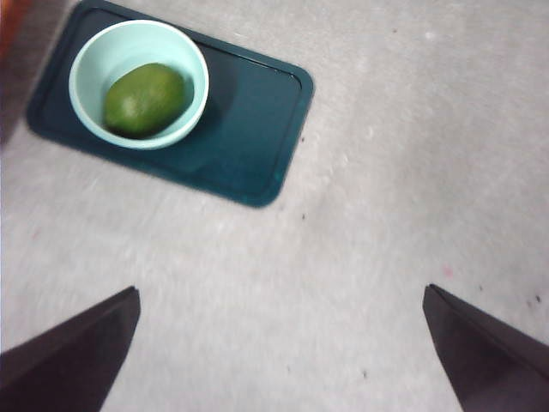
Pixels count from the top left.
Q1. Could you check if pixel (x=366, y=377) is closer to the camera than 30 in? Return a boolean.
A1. True

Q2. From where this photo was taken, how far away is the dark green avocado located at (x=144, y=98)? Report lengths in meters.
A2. About 0.348 m

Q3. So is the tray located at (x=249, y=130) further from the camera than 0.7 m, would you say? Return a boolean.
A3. False

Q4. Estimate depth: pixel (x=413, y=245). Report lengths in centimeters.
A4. About 40.5 cm

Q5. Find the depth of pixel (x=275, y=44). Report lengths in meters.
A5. About 0.428 m

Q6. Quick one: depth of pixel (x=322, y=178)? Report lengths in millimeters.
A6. About 408 mm

